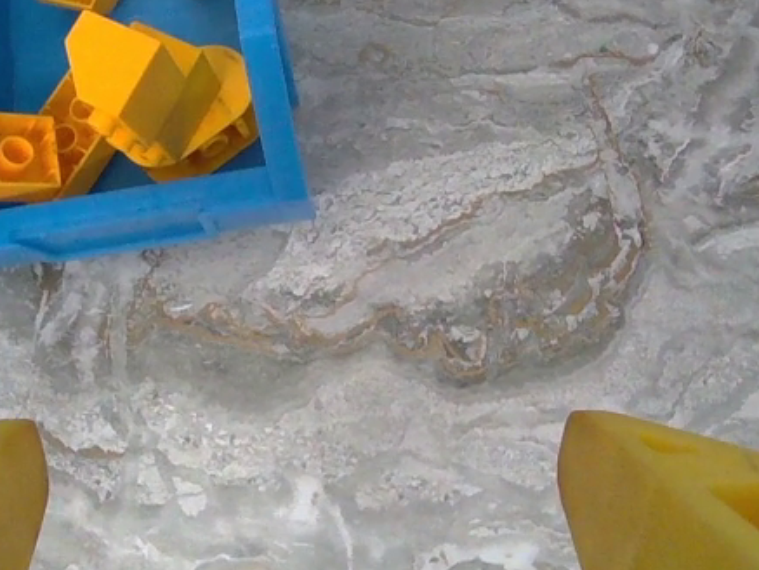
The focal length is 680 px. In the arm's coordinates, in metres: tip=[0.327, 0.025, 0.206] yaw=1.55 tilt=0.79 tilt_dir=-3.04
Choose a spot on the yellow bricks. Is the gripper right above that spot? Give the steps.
Yellow bricks: at (138, 87)
Where the gripper would land: (361, 435)
Gap right in the image ≈ -0.064 m
Gap up in the image ≈ 0.110 m
Image right, in the arm's axes = (cos(yaw), sin(yaw)) = (cos(1.55), sin(1.55)) = (0.021, 1.000)
Image up, in the arm's axes = (-sin(yaw), cos(yaw)) = (-1.000, 0.021)
Move = gap right * image right + gap up * image up = -0.064 * (0.021, 1.000) + 0.110 * (-1.000, 0.021) = (-0.111, -0.062) m
Target = tip + move = (0.327, 0.025) + (-0.111, -0.062) = (0.216, -0.037) m
Distance to move = sqrt((-0.111)^2 + (-0.062)^2) = 0.127 m
Lined up (within 0.02 m)? 0.127 >= 0.02, so no
